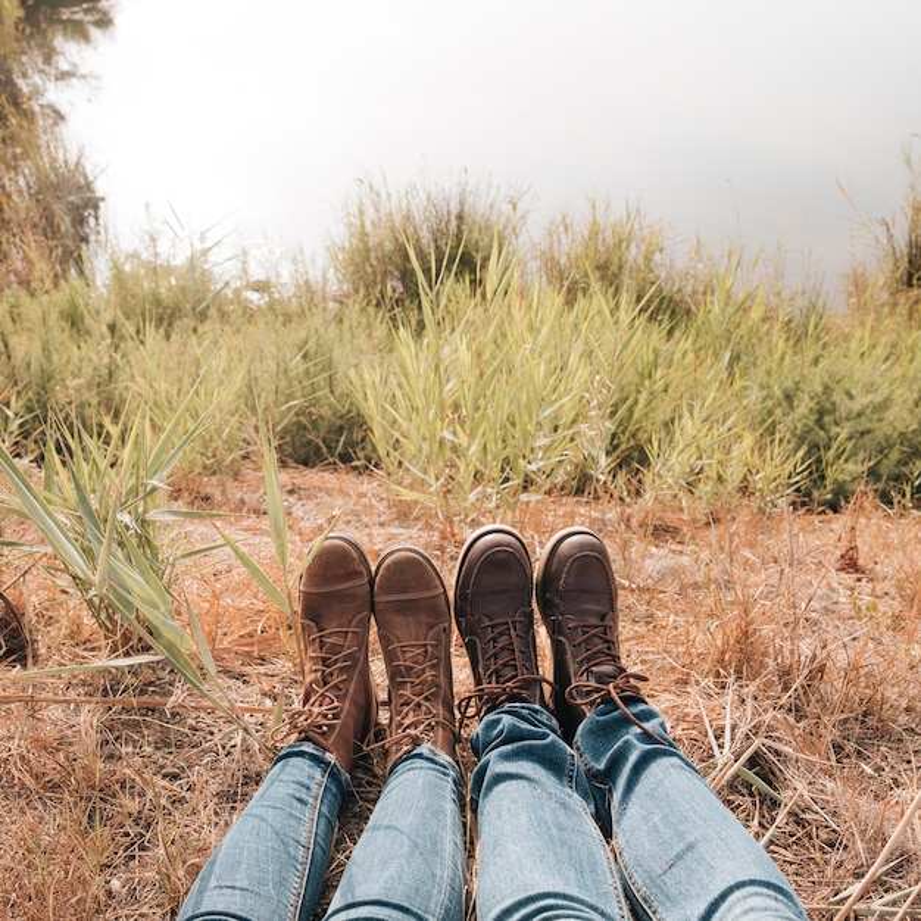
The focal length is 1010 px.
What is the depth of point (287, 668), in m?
1.393
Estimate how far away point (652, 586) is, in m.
1.621
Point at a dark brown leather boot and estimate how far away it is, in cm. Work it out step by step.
Pixel: (336, 652)
Edges: (336, 534), (339, 764)
Apparent size = sqrt((339 - 336)^2 + (764 - 534)^2) = 230 px
Physical size: about 30.0 cm
Distance from the camera = focal length * physical size / apparent size = 1010 * 30.0 / 230 = 131.7 cm
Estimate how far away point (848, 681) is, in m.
1.331
